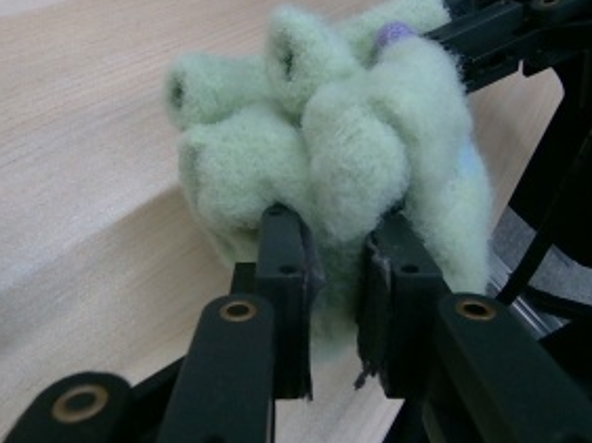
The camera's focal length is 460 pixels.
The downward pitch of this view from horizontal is 51°.
